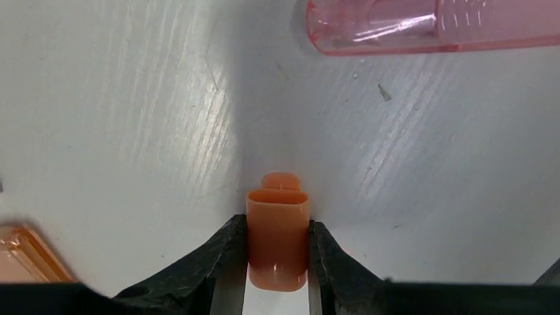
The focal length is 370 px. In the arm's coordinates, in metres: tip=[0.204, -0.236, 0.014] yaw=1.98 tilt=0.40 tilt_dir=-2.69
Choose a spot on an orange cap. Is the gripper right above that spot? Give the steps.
Orange cap: pixel (279, 205)
Spot straight below the gripper: (277, 228)
Error right in the picture ~ 0.001 m
Error up in the picture ~ 0.018 m
Picture right, in the arm's axes = (cos(yaw), sin(yaw)) = (cos(1.98), sin(1.98)) = (-0.398, 0.917)
Picture up, in the arm's axes = (-sin(yaw), cos(yaw)) = (-0.917, -0.398)
Move = error right * picture right + error up * picture up = 0.001 * (-0.398, 0.917) + 0.018 * (-0.917, -0.398) = (-0.017, -0.006) m
Target = tip + move = (0.204, -0.236) + (-0.017, -0.006) = (0.187, -0.242) m
Distance to move = sqrt((-0.017)**2 + (-0.006)**2) = 0.018 m
Lined up (within 0.02 m)? 0.018 < 0.02, so yes
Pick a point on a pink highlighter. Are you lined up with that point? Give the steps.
Pink highlighter: pixel (455, 5)
Spot straight below the gripper: (277, 228)
Error right in the picture ~ 0.052 m
Error up in the picture ~ 0.082 m
Picture right, in the arm's axes = (cos(yaw), sin(yaw)) = (cos(1.98), sin(1.98)) = (-0.398, 0.917)
Picture up, in the arm's axes = (-sin(yaw), cos(yaw)) = (-0.917, -0.398)
Move = error right * picture right + error up * picture up = 0.052 * (-0.398, 0.917) + 0.082 * (-0.917, -0.398) = (-0.096, 0.015) m
Target = tip + move = (0.204, -0.236) + (-0.096, 0.015) = (0.108, -0.221) m
Distance to move = sqrt((-0.096)**2 + 0.015**2) = 0.097 m
Lined up (within 0.02 m)? 0.097 >= 0.02, so no
